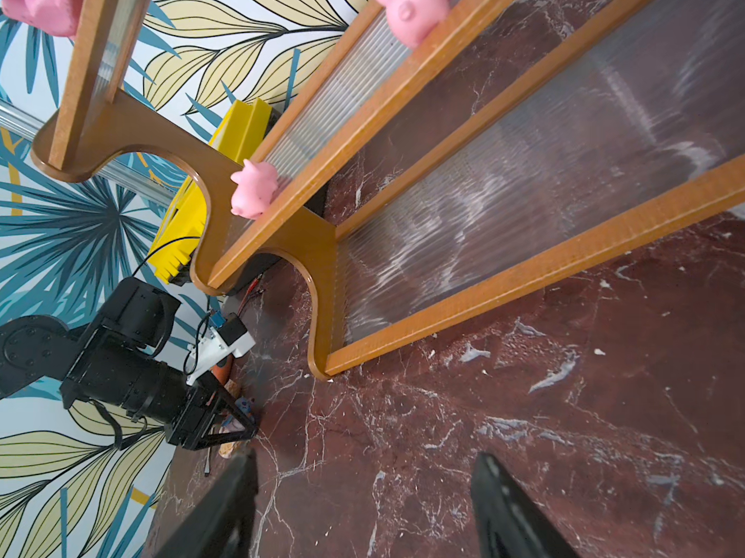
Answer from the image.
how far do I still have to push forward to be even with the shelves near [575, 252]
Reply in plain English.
That'd be 13.9 cm.

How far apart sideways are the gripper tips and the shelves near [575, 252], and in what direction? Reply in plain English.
Should be 13.1 cm to the right.

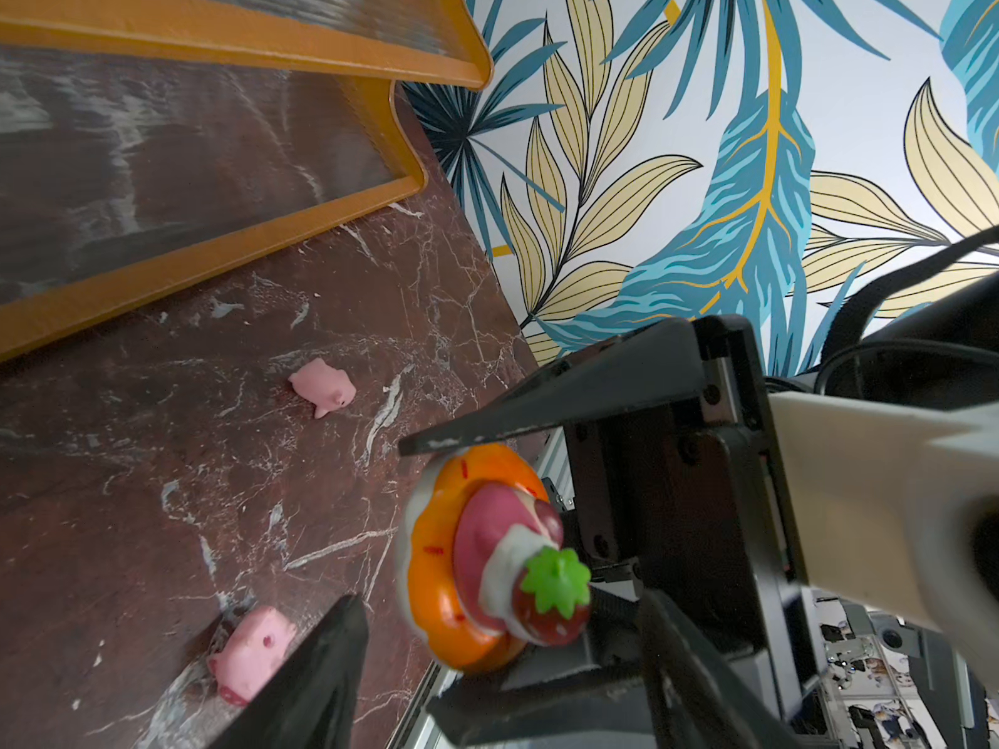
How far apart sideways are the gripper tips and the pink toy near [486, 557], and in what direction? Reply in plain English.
Should be 0.3 cm to the left.

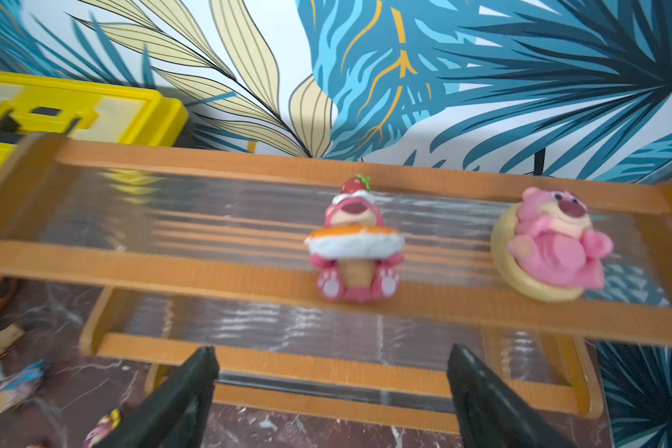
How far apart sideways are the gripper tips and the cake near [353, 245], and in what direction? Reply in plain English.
Should be 1.1 cm to the right.

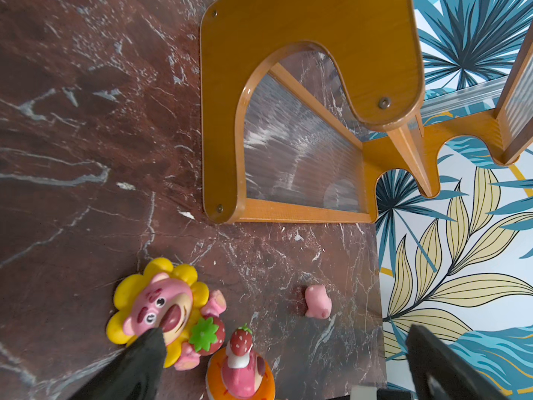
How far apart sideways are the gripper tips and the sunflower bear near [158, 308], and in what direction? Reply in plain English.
Should be 7.5 cm to the left.

